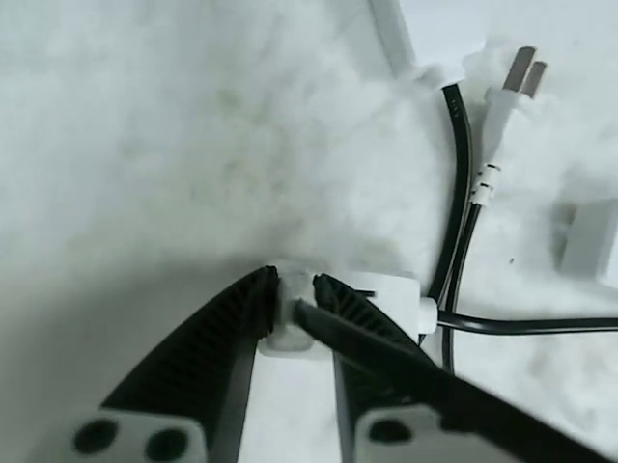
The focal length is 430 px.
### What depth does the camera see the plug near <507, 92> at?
The camera is separated from the plug near <507, 92> by 5.5 in.

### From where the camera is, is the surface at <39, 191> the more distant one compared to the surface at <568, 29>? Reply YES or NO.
NO.

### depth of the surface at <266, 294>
The surface at <266, 294> appears at a camera distance of 4.9 in.

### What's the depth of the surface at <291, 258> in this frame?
The camera sees the surface at <291, 258> at a depth of 5.7 in.

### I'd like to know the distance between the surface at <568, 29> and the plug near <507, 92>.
The real-world distance between the surface at <568, 29> and the plug near <507, 92> is approximately 2.0 in.

